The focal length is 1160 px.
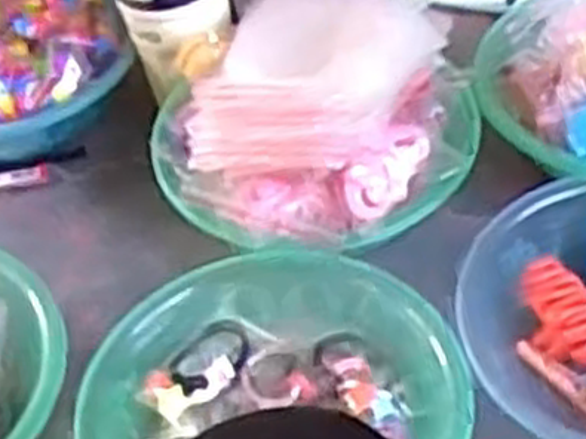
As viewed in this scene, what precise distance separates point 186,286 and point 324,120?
5.81 inches

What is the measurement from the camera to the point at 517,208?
2.685 ft

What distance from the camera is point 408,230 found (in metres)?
0.828

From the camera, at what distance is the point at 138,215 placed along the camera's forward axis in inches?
38.72

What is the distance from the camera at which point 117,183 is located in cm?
99.2

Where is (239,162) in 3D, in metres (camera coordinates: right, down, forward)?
(-0.037, -0.040, 0.812)

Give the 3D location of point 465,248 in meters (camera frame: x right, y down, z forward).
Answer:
(0.122, 0.020, 0.818)

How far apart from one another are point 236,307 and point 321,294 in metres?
0.059

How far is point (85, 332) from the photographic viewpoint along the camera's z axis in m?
0.882

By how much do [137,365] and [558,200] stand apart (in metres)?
0.315

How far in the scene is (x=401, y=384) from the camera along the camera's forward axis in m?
0.740

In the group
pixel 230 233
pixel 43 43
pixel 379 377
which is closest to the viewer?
pixel 379 377

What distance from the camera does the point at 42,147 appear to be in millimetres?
987

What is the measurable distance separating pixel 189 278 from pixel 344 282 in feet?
0.351

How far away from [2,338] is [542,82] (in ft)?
1.430

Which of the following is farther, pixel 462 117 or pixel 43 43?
pixel 43 43

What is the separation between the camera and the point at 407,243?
834 mm

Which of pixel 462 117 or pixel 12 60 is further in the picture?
pixel 12 60

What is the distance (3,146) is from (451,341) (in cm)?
44.1

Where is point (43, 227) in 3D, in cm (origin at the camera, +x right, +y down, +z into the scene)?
(-20.8, 0.7, 97.9)

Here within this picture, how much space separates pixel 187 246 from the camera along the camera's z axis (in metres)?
0.964

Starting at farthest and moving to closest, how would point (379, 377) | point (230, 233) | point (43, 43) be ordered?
point (43, 43)
point (230, 233)
point (379, 377)

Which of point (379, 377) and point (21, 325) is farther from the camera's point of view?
point (21, 325)
